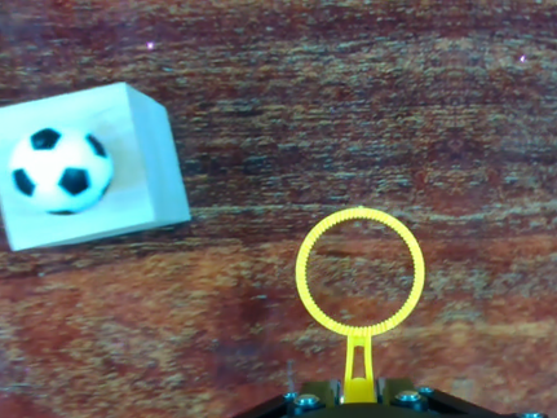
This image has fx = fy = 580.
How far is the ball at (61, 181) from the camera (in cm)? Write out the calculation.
Physical span ~ 3.1 cm
Edge pixels: (61, 128), (61, 214)
Span in the image = 214 - 128 = 86 px
Distance = focal length * physical span / span in the image = 580 * 3.1 / 86 = 20.9 cm
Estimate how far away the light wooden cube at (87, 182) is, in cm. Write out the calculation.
Physical span ~ 5.9 cm
Edge pixels: (69, 93), (99, 237)
Span in the image = sqrt((99 - 69)**2 + (237 - 93)**2) = 147 px
Distance = focal length * physical span / span in the image = 580 * 5.9 / 147 = 23.3 cm
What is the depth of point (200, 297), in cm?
30.4
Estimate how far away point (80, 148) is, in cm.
21.2
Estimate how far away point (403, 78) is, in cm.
30.3
